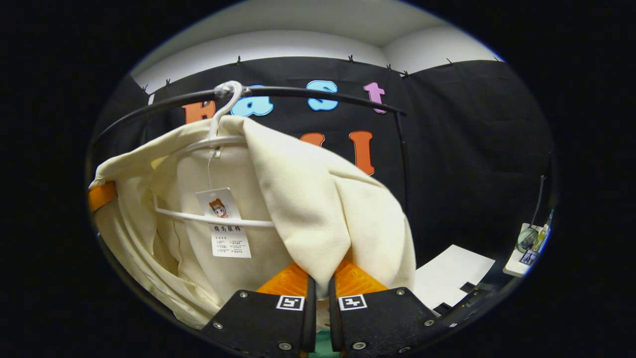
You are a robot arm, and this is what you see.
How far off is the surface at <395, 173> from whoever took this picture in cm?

approximately 99.5 cm

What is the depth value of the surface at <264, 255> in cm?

approximately 15.1 cm

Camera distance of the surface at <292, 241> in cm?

approximately 10.6 cm

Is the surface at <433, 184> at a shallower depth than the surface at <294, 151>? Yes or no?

no

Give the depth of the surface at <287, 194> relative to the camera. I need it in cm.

approximately 10.8 cm

